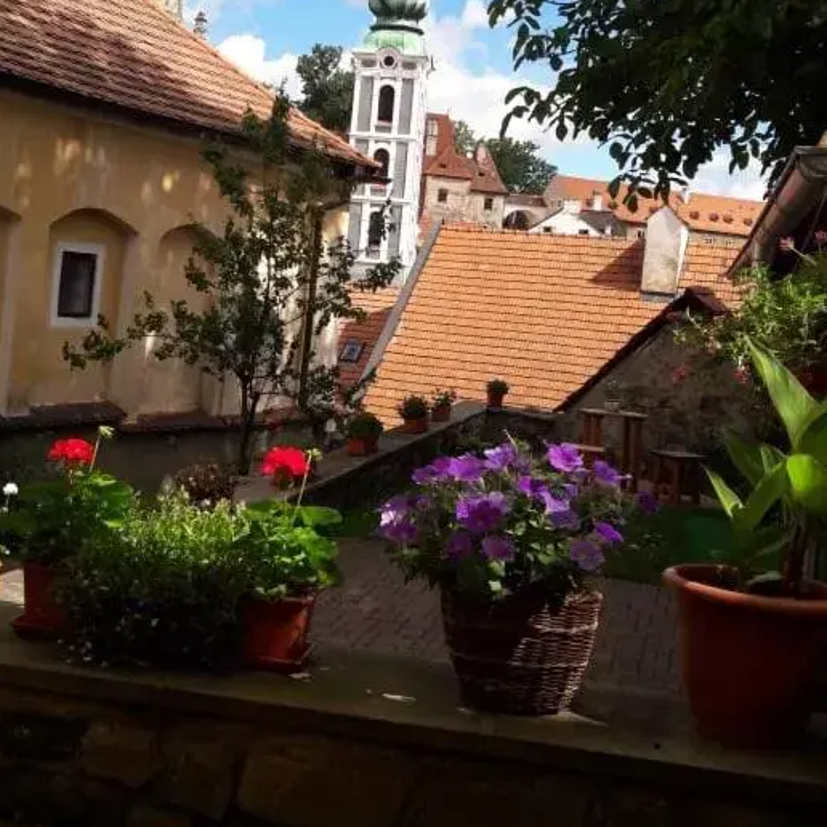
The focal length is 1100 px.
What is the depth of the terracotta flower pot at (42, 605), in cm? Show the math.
Endpoints: (39, 561), (39, 639)
True size ≈ 24.1 cm
Size in the image = 639 − 561 = 78 px
Distance from the camera = focal length × true size ÷ size in the image = 1100 × 24.1 ÷ 78 = 339.9 cm
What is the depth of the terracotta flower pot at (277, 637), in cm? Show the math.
Endpoints: (278, 597), (278, 671)
True size ≈ 21.9 cm
Size in the image = 671 − 597 = 74 px
Distance from the camera = focal length × true size ÷ size in the image = 1100 × 21.9 ÷ 74 = 325.5 cm
